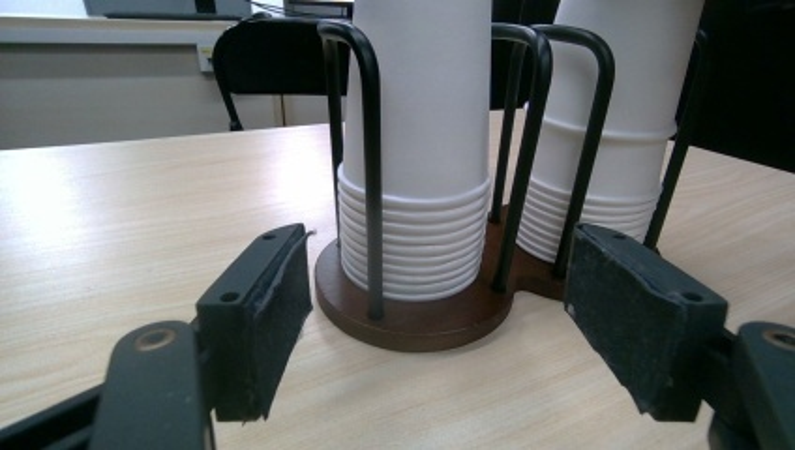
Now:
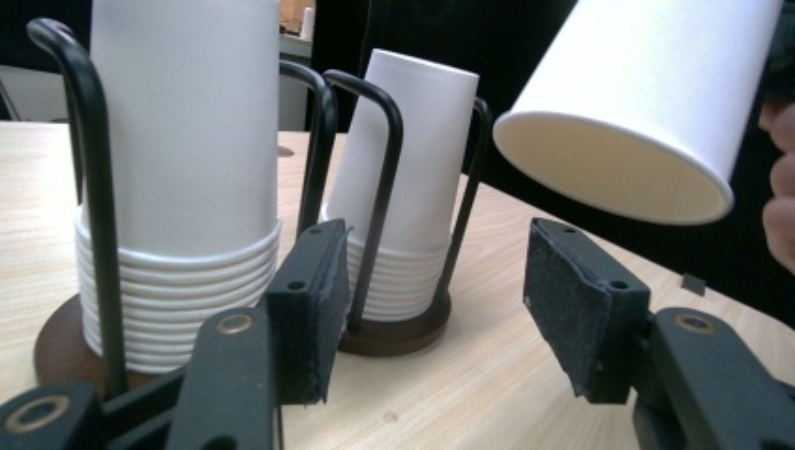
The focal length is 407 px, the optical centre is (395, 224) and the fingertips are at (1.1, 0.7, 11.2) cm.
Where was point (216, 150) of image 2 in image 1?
[447, 105]
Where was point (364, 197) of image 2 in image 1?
[573, 141]
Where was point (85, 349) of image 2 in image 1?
[345, 281]
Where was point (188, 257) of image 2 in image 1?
[425, 198]
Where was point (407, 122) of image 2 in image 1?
[617, 59]
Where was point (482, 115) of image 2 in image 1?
[703, 43]
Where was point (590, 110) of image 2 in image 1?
out of view
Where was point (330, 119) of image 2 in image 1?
[547, 61]
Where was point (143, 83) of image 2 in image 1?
[395, 54]
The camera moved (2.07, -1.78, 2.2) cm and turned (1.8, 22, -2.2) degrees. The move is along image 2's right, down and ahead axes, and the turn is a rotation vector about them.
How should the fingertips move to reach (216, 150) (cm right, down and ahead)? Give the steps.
In image 1: (447, 105)
Lens distortion: small
With the camera's turn undone = (447, 105) rotated by (-1.8, -22, 2.2) degrees = (293, 115)
Parallax in x = 293 - 216 = 77 px
Pixels from centre = 293 - 395 = -102 px
Depth = (focal length * move right - pixels from centre * move ahead) / parallax = (407 * 2.07 - (-102) * 2.2) / 77 = (842.49 - (-224.4)) / 77 = 1066.89 / 77 = 13.9 cm
Right of the camera = (x - centre x) * depth / focal length = (216 - 395) * 13.9 / 407 = -6.1 cm
Down from the camera = (y - centre y) * depth / focal length = (150 - 224) * 13.9 / 407 = -2.5 cm
From the fingertips = (right, down, depth) - fingertips = (-6.1, -2.5, 13.9) - (1.1, 0.7, 11.2) = (-7.2, -3.2, 2.7) cm
If I closed now, would that point be between the fingertips? no
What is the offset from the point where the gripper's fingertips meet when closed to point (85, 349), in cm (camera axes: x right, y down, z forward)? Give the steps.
In image 1: (345, 281)
Lens distortion: small
With the camera's turn undone = (345, 281) rotated by (-1.8, -22, 2.2) degrees = (166, 297)
Parallax in x = 166 - 85 = 81 px
Pixels from centre = 166 - 395 = -229 px
Depth = (focal length * move right - pixels from centre * move ahead) / parallax = (407 * 2.07 - (-229) * 2.2) / 81 = (842.49 - (-503.8)) / 81 = 1346.29 / 81 = 16.6 cm
Right of the camera: about -12.8 cm
Down from the camera: about 5.2 cm
From the fingertips = (right, down, depth) - fingertips = (-12.8, 5.2, 16.6) - (1.1, 0.7, 11.2) = (-13.9, 4.5, 5.4) cm
If I closed now, would that point be between the fingertips? no
